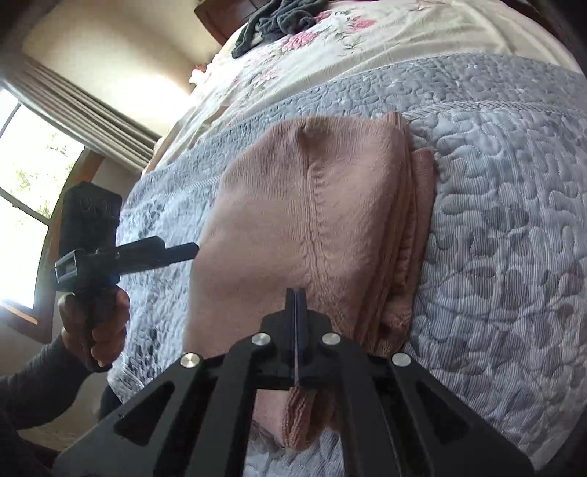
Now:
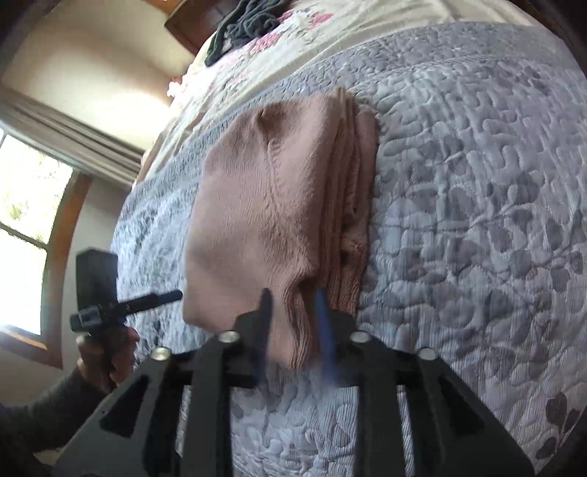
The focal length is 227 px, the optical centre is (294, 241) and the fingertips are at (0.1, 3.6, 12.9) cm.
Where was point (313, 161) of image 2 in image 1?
[373, 215]
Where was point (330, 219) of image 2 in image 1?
[378, 290]
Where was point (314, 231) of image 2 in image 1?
[357, 301]
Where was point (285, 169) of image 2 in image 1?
[331, 211]
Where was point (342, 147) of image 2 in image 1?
[400, 196]
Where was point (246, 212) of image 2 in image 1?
[275, 254]
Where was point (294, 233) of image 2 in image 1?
[334, 299]
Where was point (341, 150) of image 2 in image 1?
[399, 201]
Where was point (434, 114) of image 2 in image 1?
[503, 173]
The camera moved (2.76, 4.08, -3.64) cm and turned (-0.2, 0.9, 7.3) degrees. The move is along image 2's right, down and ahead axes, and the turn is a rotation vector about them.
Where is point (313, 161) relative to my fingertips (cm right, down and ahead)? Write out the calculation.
In image 1: (373, 215)
Lens distortion: small
Corrected for the turn = (373, 215) rotated by (0.2, -0.9, -7.3) degrees = (365, 205)
Parallax in x = 365 - 313 = 52 px
Pixels from centre = 365 - 294 = 71 px
Depth = (focal length · move right - pixels from centre · move ahead) / parallax = (227 · 2.76 - 71 · (-3.64)) / 52 = (626.52 - (-258.44)) / 52 = 884.96 / 52 = 17.0 cm
Right of the camera ≈ 1.6 cm
Down from the camera ≈ -6.2 cm
From the fingertips = (right, down, depth) - fingertips = (1.6, -6.2, 17.0) - (0.1, 3.6, 12.9) = (1.5, -9.8, 4.1) cm
Between the fingers? no
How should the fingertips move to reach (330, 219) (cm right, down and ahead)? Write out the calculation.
In image 1: (378, 290)
Lens distortion: small
Corrected for the turn = (378, 290) rotated by (0.2, -0.9, -7.3) degrees = (379, 278)
Parallax in y = 278 - 219 = 59 px
Pixels from centre = 278 - 241 = 37 px
Depth = (focal length · move down - pixels from centre · move ahead) / parallax = (227 · 4.08 - 37 · (-3.64)) / 59 = (926.16 - (-134.68)) / 59 = 1060.84 / 59 = 18.0 cm
Right of the camera ≈ 3.0 cm
Down from the camera ≈ -1.7 cm
From the fingertips = (right, down, depth) - fingertips = (3.0, -1.7, 18.0) - (0.1, 3.6, 12.9) = (2.9, -5.3, 5.1) cm
Between the fingers? no
